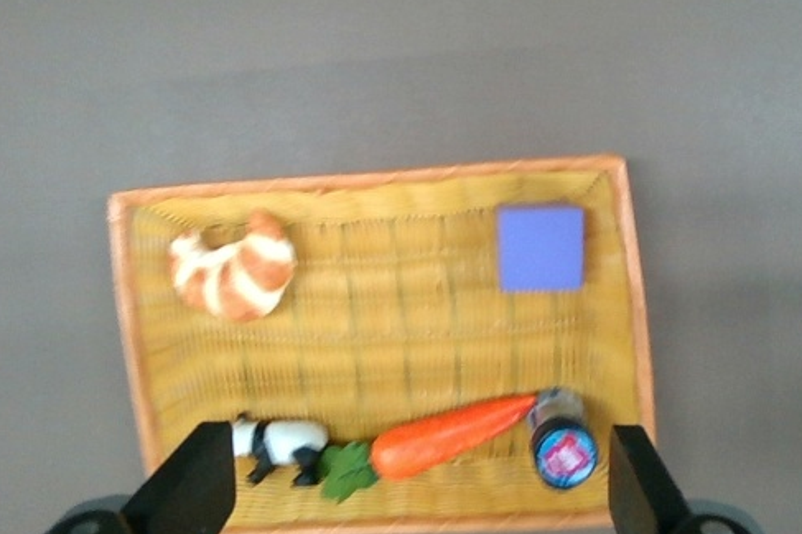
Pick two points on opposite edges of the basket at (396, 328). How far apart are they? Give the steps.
Real size ~ 39.7 cm
Edges: (128, 375), (646, 336)
Size in the image = sqrt((646 - 128)**2 + (375 - 336)**2) = 519 px
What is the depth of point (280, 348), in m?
0.549
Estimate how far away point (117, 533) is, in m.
0.103
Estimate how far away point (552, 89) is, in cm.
53.3
